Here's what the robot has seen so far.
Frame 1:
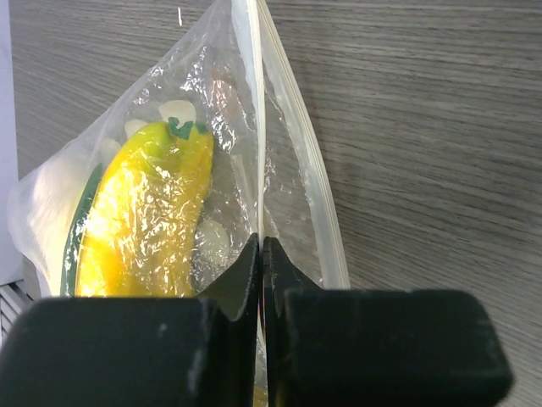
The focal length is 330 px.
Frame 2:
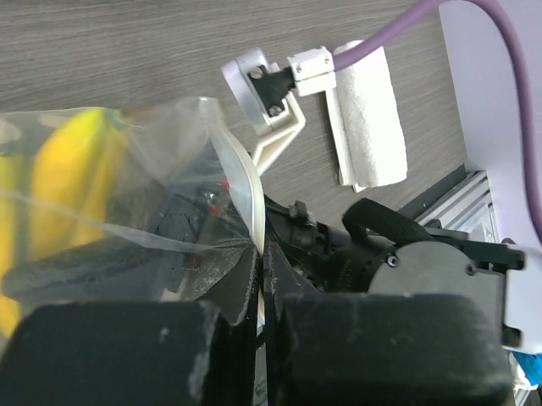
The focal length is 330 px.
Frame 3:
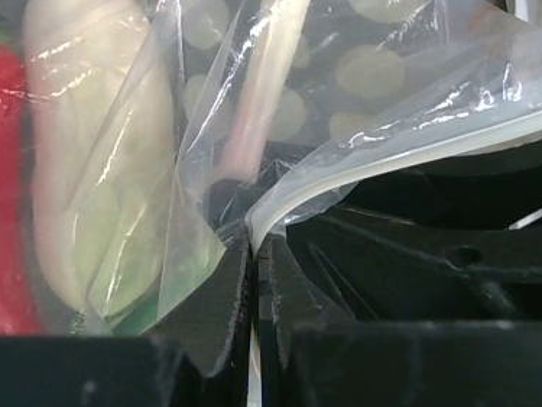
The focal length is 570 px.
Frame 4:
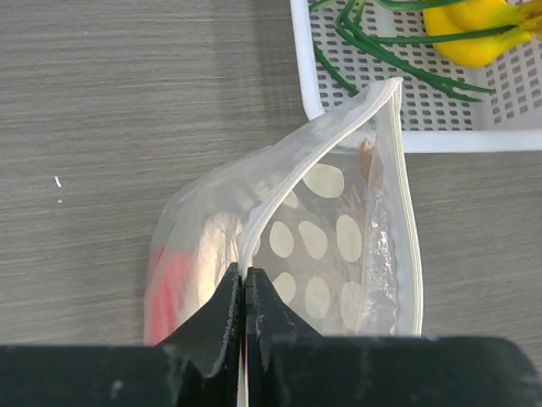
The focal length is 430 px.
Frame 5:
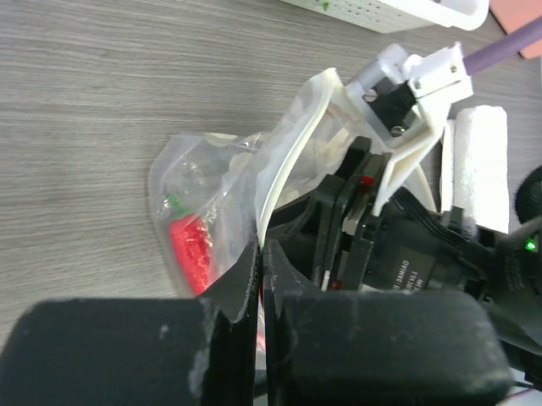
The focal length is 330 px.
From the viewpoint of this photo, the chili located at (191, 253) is 28 cm away.
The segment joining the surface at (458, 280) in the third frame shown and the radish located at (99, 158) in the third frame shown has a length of 13 cm.
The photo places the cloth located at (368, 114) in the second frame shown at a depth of 39 cm.
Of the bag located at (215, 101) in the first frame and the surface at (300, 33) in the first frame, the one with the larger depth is the bag located at (215, 101) in the first frame.
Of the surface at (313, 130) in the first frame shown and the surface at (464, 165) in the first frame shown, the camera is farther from the surface at (313, 130) in the first frame shown.
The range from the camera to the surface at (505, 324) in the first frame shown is 13 cm.
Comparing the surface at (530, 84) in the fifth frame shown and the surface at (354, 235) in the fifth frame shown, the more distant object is the surface at (530, 84) in the fifth frame shown.
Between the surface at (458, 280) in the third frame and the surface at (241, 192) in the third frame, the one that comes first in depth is the surface at (458, 280) in the third frame.
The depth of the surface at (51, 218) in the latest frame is 24 cm.
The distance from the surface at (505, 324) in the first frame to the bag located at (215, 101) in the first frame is 17 cm.
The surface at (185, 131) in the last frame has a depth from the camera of 29 cm.
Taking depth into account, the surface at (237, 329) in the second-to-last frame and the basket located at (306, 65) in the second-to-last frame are 27 cm apart.
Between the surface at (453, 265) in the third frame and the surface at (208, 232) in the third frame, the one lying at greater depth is the surface at (208, 232) in the third frame.
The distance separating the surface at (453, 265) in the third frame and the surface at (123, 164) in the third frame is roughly 12 cm.
